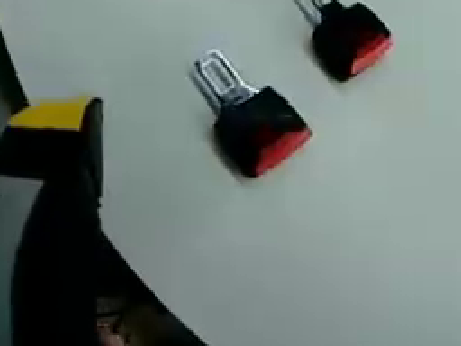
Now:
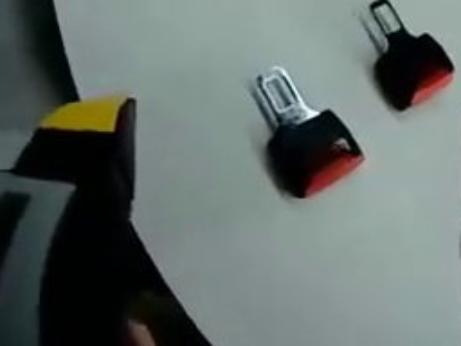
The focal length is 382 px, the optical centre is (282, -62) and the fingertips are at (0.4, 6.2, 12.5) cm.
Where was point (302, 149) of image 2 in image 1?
[247, 128]
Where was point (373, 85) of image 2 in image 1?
[312, 59]
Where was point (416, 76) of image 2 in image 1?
[354, 46]
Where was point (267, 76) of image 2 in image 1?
[204, 60]
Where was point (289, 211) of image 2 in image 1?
[242, 192]
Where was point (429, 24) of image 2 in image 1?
out of view
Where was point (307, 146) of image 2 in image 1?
[252, 125]
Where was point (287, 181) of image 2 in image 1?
[236, 161]
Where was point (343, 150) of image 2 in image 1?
[288, 126]
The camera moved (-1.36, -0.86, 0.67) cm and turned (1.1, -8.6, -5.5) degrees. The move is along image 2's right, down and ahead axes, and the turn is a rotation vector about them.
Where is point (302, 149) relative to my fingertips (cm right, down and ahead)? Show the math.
Same point in image 1: (247, 128)
Lens distortion: too large to triangulate
Depth ~ 21.0 cm
Right of the camera ~ 1.2 cm
Down from the camera ~ 13.1 cm
Offset = (right, down, depth) - fingertips = (1.2, 13.1, 21.0) - (0.4, 6.2, 12.5) = (0.8, 6.9, 8.5) cm
Between the fingers? no
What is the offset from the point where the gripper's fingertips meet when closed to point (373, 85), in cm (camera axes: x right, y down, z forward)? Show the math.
Same point in image 1: (312, 59)
Lens distortion: too large to triangulate
Depth ~ 26.5 cm
Right of the camera ~ 6.8 cm
Down from the camera ~ 11.0 cm
Offset = (right, down, depth) - fingertips = (6.8, 11.0, 26.5) - (0.4, 6.2, 12.5) = (6.4, 4.8, 14.0) cm
Between the fingers? no
